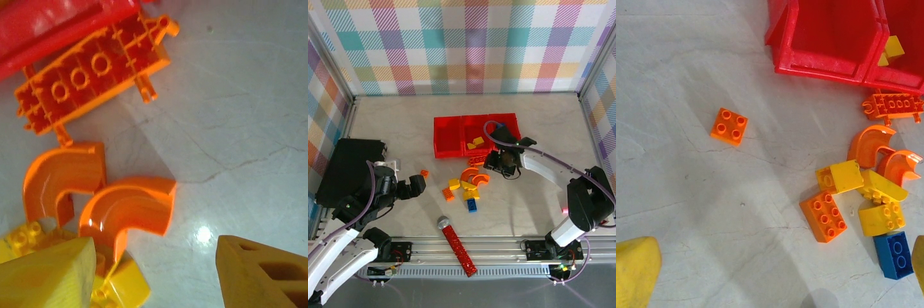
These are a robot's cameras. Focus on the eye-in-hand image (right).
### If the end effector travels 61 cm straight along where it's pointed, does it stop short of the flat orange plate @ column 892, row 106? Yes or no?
No.

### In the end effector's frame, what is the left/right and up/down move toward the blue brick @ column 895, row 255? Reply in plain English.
Move 13.1 cm to the right and 16.3 cm down to align with the blue brick @ column 895, row 255.

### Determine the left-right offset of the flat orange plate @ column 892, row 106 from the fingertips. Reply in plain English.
Estimate: 15.5 cm to the right.

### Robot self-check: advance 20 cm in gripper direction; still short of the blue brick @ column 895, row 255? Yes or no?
No.

